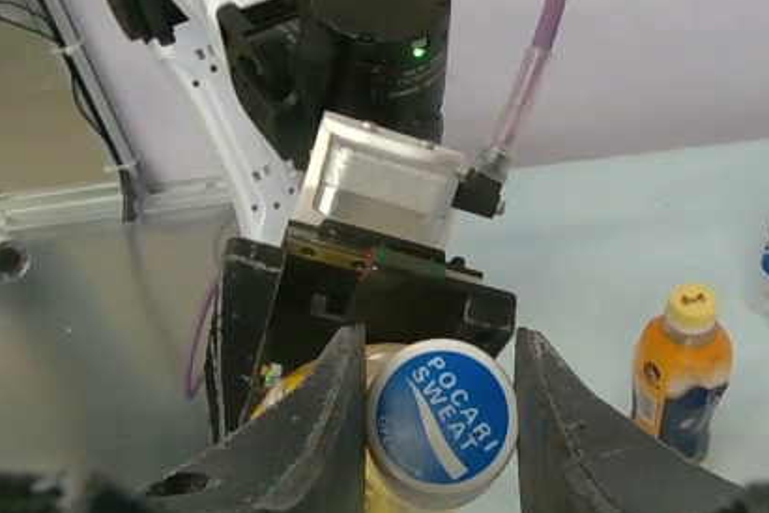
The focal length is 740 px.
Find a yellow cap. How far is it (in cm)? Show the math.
Pixel: (693, 302)
Opposite edges: (691, 283), (691, 334)
Apparent span = 334 - 283 = 51 px
Physical span ≈ 3.2 cm
Distance = focal length × physical span / apparent span = 740 × 3.2 / 51 = 46.4 cm
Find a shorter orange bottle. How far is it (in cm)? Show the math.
Pixel: (683, 349)
Opposite edges: (636, 354), (726, 381)
Apparent span = √((726 - 636)² + (381 - 354)²) = 94 px
Physical span ≈ 6.3 cm
Distance = focal length × physical span / apparent span = 740 × 6.3 / 94 = 49.6 cm
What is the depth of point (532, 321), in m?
0.75
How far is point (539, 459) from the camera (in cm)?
8.1
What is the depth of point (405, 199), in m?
0.23
